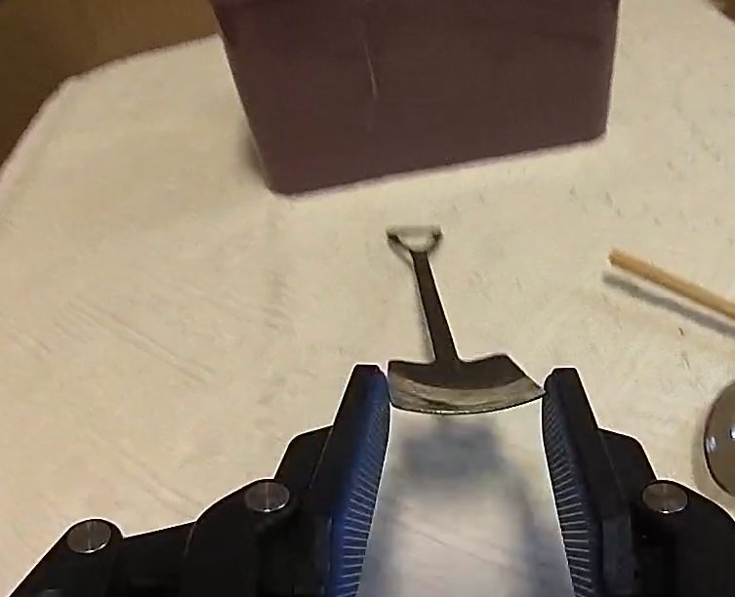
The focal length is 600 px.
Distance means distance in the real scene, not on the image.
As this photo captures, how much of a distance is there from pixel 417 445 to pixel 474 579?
0.049 meters

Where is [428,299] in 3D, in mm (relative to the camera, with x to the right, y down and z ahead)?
(23, 1, 225)

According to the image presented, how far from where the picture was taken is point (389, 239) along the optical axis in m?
0.257

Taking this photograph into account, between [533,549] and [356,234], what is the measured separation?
155 mm

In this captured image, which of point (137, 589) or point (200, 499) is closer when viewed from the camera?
point (137, 589)

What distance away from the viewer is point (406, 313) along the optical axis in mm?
226

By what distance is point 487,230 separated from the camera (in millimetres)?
251

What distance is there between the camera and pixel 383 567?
0.161 meters

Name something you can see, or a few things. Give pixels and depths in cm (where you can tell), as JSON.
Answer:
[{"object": "maroon utensil bin", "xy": [420, 60], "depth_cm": 24.4}, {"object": "dark shovel-shaped spoon", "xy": [457, 378]}, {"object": "white cloth", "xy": [147, 323], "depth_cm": 24.6}]

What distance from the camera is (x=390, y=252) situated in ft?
0.823

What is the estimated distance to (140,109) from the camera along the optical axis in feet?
1.298

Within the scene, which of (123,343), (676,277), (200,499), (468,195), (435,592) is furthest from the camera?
(468,195)

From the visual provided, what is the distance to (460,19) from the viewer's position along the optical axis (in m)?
0.231

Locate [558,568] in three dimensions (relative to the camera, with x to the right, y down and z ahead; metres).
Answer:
(0.050, 0.077, 0.149)

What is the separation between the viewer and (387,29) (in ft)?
0.760

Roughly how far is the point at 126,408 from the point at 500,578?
147 millimetres

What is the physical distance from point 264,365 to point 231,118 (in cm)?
20.3

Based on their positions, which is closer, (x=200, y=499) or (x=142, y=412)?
(x=200, y=499)
